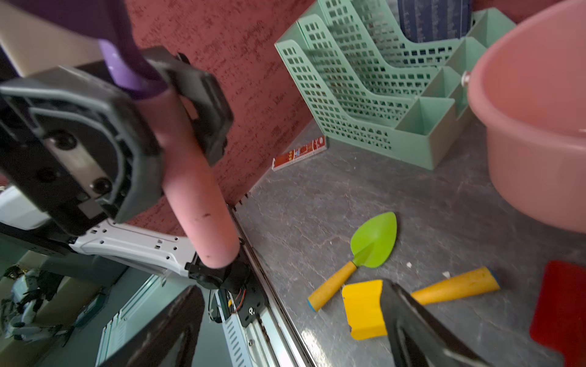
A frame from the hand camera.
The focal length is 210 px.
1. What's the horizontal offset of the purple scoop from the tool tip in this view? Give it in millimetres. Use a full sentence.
With respect to the gripper tips, the lateral displacement of the purple scoop is 47 mm left.
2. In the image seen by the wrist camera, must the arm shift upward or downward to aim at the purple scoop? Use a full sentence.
Seen from the hand camera, aiming at the purple scoop calls for a shift up.
